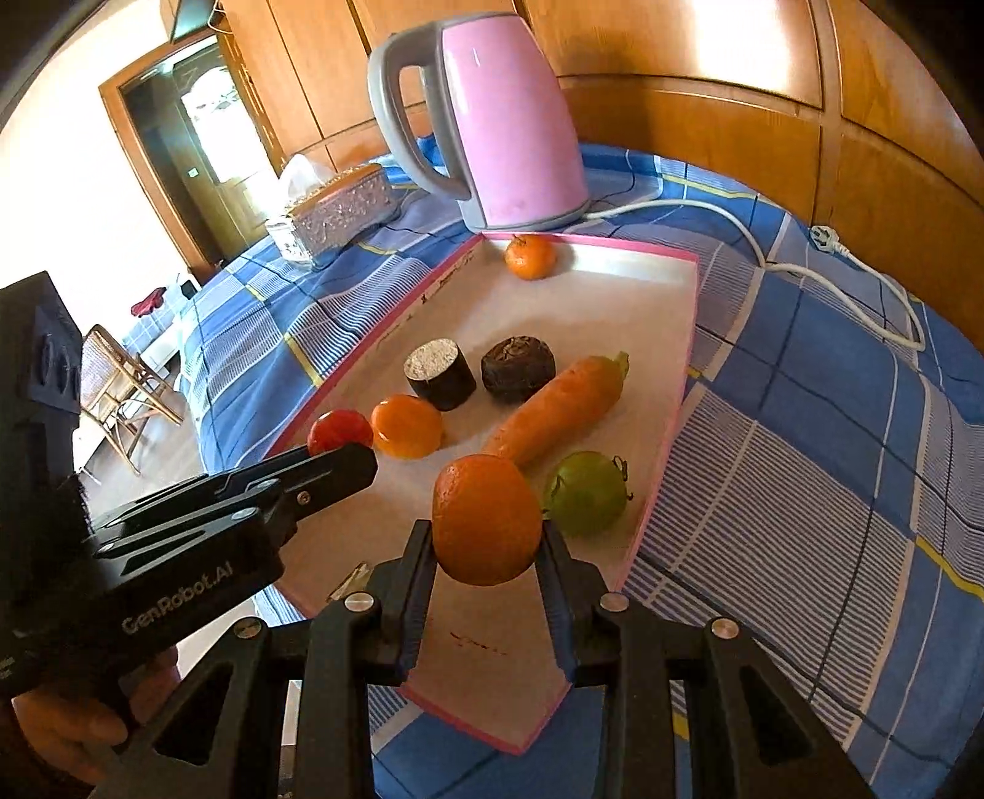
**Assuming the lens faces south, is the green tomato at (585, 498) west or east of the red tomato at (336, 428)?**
west

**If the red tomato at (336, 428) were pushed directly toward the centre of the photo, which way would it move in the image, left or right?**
right

